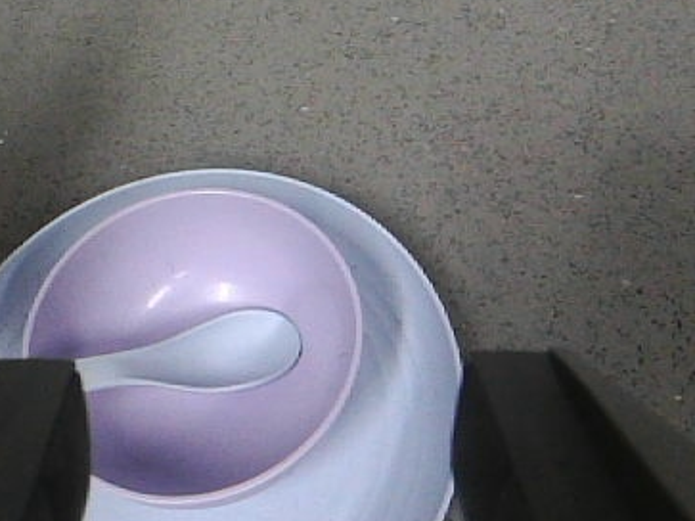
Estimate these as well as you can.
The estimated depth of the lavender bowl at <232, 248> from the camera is 418 millimetres.
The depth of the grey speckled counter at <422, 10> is 534 millimetres.
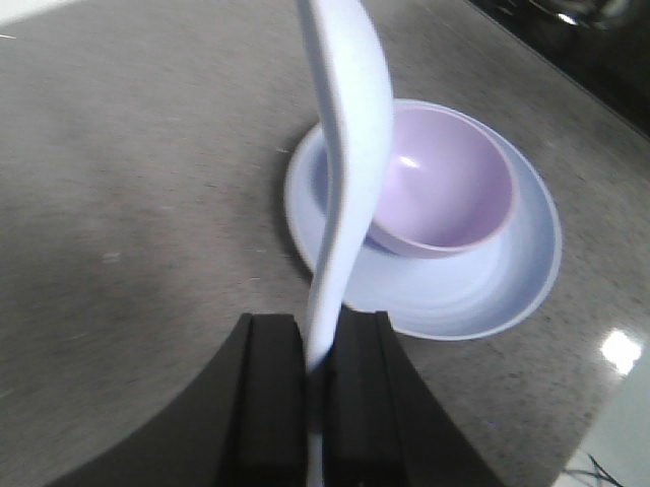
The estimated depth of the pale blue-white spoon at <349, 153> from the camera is 99 millimetres.
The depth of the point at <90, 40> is 485 millimetres.
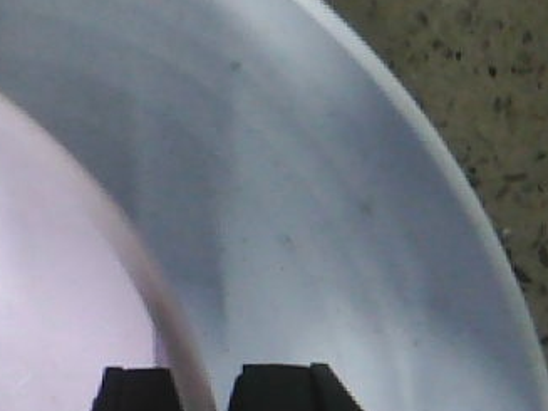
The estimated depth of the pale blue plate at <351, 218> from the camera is 147 millimetres.
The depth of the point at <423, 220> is 138 millimetres.
